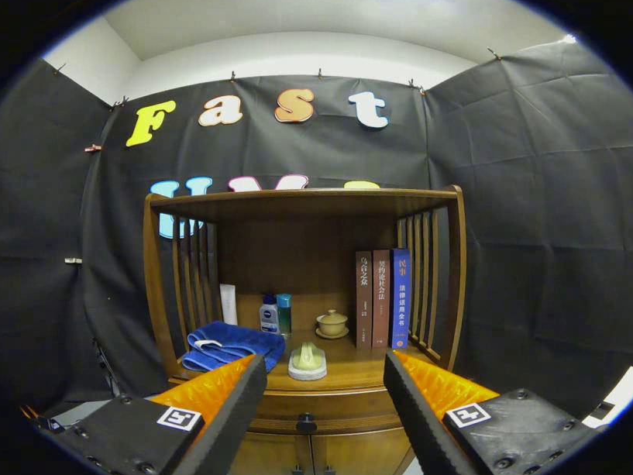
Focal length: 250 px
Checking: how far is the top shelf at (302, 197) from my camera right now?
I'd estimate 397 mm.
How far is the countertop at (358, 364) from me, looking through this camera?
About 459 mm.
Is the folded blue towel at (227, 345) at a shallower depth than the dark knob at (307, 424)?
No
Which is the more distant of the saucer at (340, 335) and point (431, 169)?
Point (431, 169).
Answer this for the image: point (260, 319) closer to the camera than point (111, 236)?
Yes
What depth does the camera see point (400, 137) at?
Somewhere near 1151 mm.
